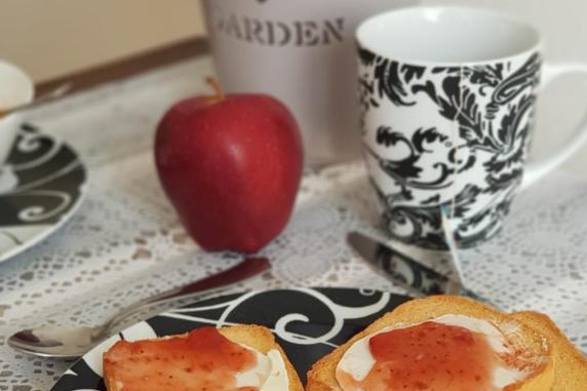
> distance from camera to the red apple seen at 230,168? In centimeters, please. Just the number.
71.8
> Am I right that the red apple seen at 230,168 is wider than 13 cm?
No.
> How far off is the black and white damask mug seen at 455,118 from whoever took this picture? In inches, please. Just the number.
27.7
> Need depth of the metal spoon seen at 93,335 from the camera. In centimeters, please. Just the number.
65.9
